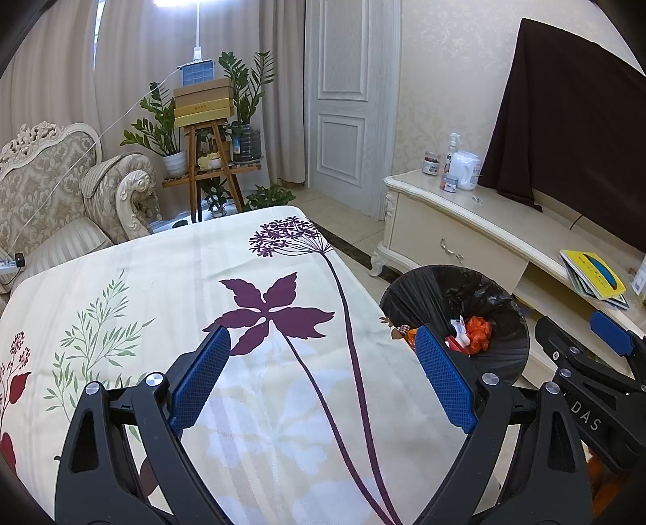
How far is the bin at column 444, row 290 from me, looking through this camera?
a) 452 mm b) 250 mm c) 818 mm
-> a) 452 mm
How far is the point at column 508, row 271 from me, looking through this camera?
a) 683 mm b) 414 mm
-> a) 683 mm
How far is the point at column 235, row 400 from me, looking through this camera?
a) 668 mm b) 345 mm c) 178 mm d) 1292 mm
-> c) 178 mm
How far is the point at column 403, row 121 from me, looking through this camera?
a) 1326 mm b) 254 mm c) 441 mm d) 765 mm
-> a) 1326 mm
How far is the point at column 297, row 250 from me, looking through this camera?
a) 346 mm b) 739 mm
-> a) 346 mm
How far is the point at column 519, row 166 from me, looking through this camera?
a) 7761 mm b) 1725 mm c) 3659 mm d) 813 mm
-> d) 813 mm
